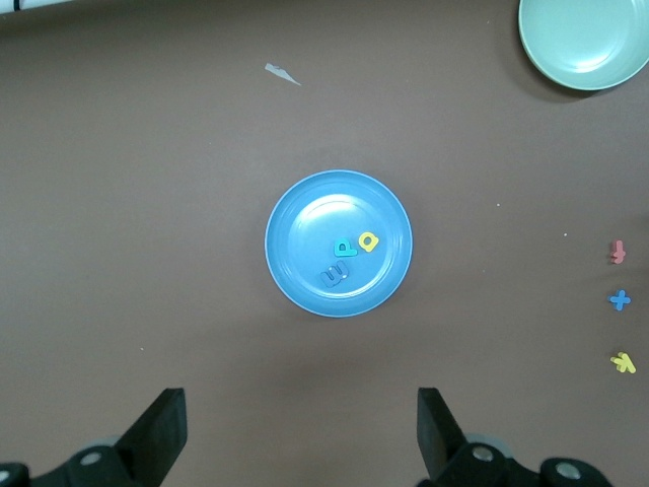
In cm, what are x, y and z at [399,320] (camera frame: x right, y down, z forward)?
(10.1, 10.2, 55.8)

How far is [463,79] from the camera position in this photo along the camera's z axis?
543 millimetres

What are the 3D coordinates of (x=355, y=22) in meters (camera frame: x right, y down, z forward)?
(0.038, -0.308, 0.535)

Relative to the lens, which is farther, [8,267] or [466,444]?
[8,267]

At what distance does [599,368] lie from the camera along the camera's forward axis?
571mm

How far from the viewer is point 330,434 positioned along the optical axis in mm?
563

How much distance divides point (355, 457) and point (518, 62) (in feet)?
1.989

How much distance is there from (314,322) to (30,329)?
396 mm

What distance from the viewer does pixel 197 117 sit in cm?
53.5

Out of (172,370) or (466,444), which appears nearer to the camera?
(466,444)

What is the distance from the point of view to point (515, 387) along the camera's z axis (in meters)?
0.568

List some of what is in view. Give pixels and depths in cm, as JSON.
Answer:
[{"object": "blue plate", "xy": [294, 264], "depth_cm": 54.0}]

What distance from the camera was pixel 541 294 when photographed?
0.562 m

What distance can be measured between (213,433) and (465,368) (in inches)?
14.72

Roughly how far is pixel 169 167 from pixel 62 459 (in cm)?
44.0

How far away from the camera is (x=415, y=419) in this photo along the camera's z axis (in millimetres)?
566

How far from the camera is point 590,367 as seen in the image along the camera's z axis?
570 mm
